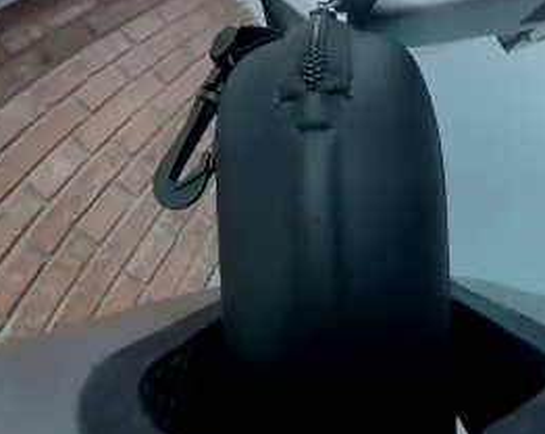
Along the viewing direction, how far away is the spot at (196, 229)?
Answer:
Approximately 74.2 cm.
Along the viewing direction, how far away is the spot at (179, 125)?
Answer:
Approximately 73.0 cm.
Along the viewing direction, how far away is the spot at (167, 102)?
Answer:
Approximately 70.8 cm.
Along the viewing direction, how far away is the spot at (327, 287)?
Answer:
Approximately 7.5 cm.
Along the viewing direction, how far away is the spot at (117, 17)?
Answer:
Approximately 61.4 cm.
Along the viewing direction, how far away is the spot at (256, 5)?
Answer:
Approximately 91.5 cm.
